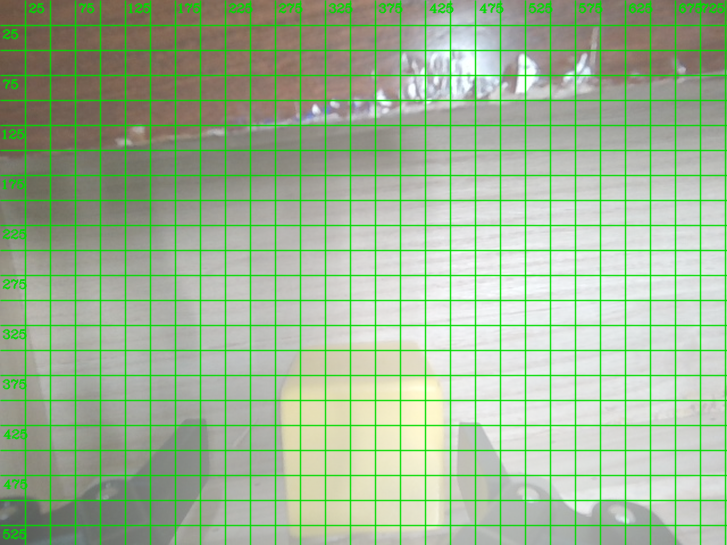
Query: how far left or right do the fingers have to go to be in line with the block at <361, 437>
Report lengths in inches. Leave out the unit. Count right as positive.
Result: 0.4
